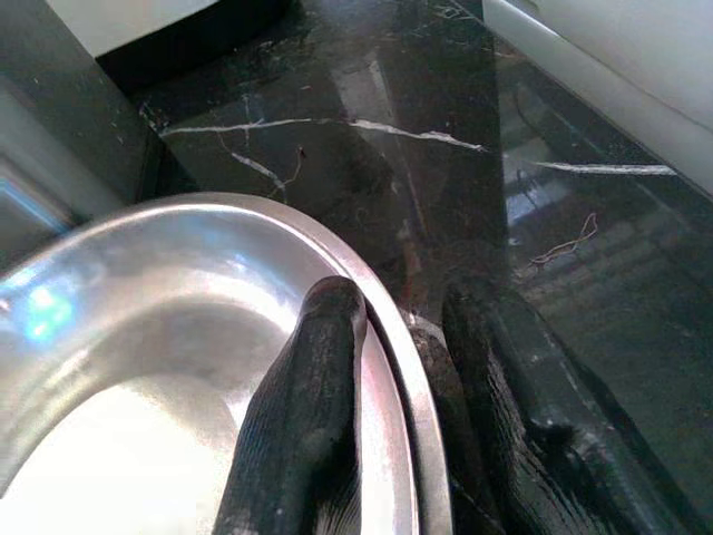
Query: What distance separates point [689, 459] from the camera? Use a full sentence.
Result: The camera is separated from point [689, 459] by 0.093 m.
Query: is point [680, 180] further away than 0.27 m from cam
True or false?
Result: false
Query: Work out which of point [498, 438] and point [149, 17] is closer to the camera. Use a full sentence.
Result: The nearer to the camera, of point [498, 438] and point [149, 17], is point [498, 438].
